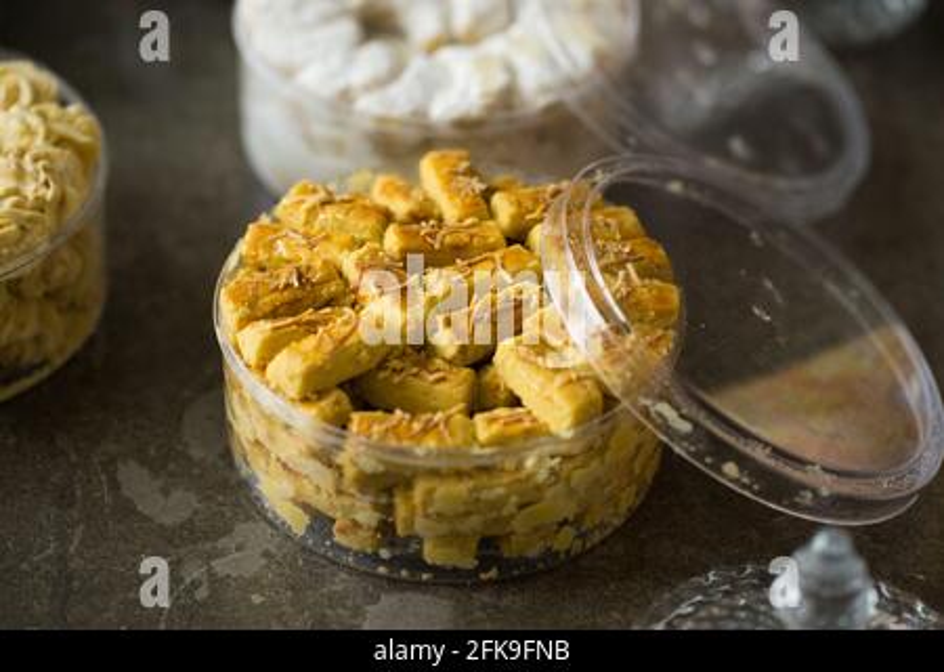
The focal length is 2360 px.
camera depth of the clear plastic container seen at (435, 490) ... 70.0 cm.
